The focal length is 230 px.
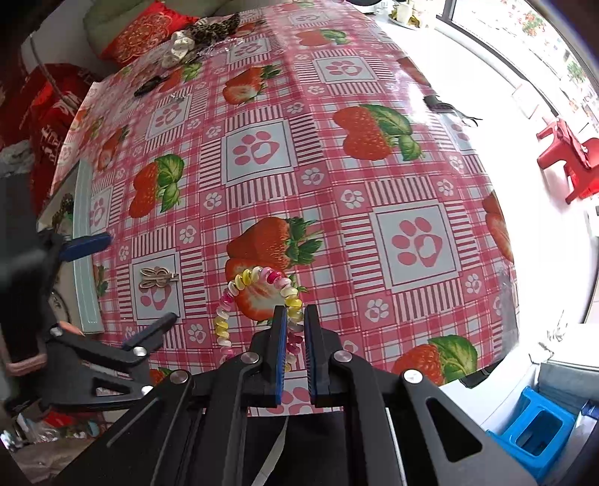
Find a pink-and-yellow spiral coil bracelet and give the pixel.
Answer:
(258, 295)

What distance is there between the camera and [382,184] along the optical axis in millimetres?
187

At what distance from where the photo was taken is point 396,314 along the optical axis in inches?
6.53

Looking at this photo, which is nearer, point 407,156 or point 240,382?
point 240,382

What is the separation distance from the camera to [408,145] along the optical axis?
0.19 m

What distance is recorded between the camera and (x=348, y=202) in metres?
0.19

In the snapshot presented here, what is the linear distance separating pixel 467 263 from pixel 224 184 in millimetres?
240

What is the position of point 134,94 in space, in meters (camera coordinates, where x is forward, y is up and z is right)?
(0.278, 0.307, -0.304)

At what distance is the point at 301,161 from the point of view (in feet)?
0.66

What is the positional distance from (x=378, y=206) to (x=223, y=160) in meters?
0.16

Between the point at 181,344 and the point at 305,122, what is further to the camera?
the point at 305,122

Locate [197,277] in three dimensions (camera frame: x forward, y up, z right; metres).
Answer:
(0.196, -0.021, -0.087)

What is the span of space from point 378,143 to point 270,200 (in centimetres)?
12.0

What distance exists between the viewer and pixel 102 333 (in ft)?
0.67

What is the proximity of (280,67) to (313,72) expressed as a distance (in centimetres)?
4.9

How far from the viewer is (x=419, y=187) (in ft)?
0.60

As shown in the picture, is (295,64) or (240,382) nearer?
(240,382)

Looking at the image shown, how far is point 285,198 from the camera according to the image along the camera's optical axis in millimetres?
197
